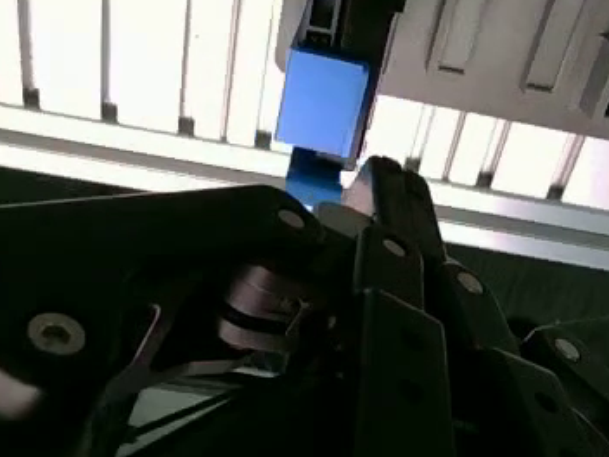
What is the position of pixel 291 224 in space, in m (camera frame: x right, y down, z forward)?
(-0.002, -0.001, 0.116)

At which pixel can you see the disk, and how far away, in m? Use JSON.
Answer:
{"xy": [320, 99], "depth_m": 0.180}

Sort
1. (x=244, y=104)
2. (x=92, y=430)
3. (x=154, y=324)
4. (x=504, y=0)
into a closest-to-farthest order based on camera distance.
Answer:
(x=92, y=430)
(x=154, y=324)
(x=504, y=0)
(x=244, y=104)

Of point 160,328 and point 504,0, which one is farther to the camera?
point 504,0

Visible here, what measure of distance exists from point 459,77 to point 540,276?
1134 mm

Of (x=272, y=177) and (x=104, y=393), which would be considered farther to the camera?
(x=272, y=177)

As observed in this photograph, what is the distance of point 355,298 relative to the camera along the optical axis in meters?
0.102

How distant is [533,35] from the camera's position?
31.3 cm

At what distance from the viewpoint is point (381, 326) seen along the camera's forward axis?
0.308 ft

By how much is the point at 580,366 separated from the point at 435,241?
3.5 cm

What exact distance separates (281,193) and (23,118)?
0.938ft

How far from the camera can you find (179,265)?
0.325 ft

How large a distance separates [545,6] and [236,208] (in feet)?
0.812

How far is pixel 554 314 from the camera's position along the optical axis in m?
1.412

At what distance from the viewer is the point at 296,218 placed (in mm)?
117

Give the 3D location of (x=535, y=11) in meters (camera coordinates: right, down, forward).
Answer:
(0.105, -0.098, 0.307)

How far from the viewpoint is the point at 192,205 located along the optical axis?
0.108 meters

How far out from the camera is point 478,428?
93 mm
